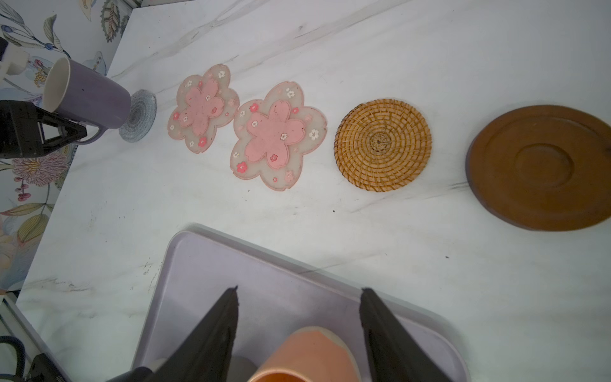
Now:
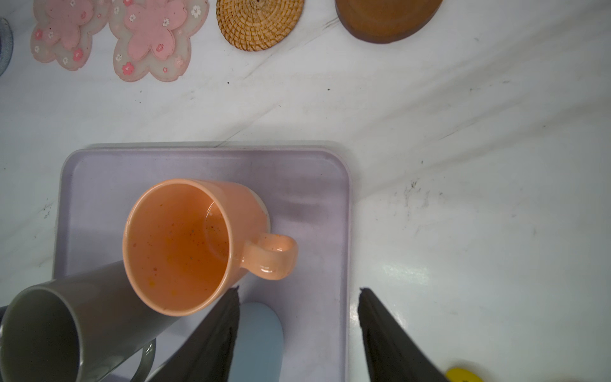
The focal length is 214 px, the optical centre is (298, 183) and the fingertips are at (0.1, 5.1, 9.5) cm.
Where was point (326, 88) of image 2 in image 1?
[444, 254]
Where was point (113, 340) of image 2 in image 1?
out of view
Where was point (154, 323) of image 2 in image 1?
out of view
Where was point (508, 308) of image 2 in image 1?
out of view
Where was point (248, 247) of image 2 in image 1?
out of view
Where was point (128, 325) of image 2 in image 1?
out of view
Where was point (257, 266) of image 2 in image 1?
out of view
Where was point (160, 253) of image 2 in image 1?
out of view
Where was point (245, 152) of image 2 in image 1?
[341, 291]
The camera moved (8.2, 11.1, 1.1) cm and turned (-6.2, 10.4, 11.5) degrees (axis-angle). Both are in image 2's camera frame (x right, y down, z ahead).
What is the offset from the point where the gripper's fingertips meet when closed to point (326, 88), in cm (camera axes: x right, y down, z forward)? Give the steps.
Same point in image 1: (444, 254)
Lens distortion: small, but non-square pixels can throw off triangulation
Depth by eye: about 23.0 cm
Right of the camera: about 3.1 cm
Down from the camera: about -9.5 cm
From the fingertips = (right, down, depth) - fingertips = (3.1, -9.5, 23.0) - (0.1, 5.1, 9.5) = (3.0, -14.6, 13.5) cm
Would the fingertips close on that exact spot? no
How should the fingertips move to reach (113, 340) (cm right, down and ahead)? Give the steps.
Same point in image 1: out of view, so can't triangulate
Depth by eye: about 15.8 cm
Right of the camera: about -13.6 cm
Down from the camera: about 10.9 cm
From the fingertips = (right, down, depth) - fingertips = (-13.6, 10.9, 15.8) - (0.1, 5.1, 9.5) = (-13.7, 5.8, 6.3) cm
Would the fingertips close on that exact spot? no
